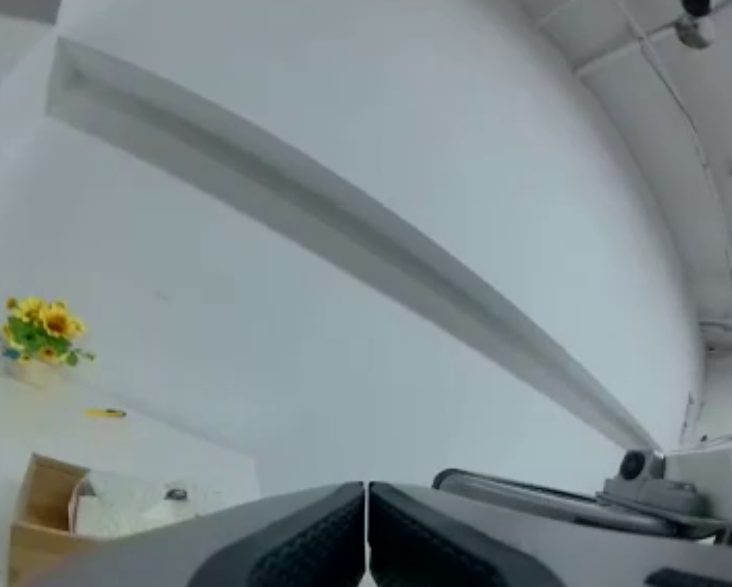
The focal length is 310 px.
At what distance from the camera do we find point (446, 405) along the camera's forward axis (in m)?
0.974

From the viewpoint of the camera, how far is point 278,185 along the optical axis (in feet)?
2.691

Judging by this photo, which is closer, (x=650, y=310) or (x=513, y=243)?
(x=513, y=243)

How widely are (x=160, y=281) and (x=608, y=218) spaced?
1.868 m

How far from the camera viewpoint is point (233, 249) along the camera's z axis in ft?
2.486

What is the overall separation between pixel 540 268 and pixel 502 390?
1.547 ft

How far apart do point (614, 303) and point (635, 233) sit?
1.992 ft

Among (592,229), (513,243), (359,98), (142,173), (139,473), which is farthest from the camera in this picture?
(592,229)

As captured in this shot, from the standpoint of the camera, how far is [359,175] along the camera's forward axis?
748 millimetres

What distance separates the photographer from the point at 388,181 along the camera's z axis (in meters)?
0.782

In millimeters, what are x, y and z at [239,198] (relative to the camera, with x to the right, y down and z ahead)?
(-325, -252, 775)

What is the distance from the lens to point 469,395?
3.331 ft

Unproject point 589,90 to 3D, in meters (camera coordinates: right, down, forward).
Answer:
(1.316, -1.256, 1.498)

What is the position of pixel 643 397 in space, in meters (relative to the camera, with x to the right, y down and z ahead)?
(1.713, 0.587, 1.473)

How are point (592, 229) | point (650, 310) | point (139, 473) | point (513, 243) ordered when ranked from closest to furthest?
point (139, 473) → point (513, 243) → point (592, 229) → point (650, 310)

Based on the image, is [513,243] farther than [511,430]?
No

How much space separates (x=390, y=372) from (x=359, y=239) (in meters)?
0.398

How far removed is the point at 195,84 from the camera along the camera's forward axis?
60.2 cm

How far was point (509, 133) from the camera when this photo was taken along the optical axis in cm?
103.7

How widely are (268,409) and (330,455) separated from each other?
22.6cm

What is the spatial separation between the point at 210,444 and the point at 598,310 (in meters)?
1.549

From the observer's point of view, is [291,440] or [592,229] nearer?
[291,440]

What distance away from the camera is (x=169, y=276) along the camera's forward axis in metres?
0.689
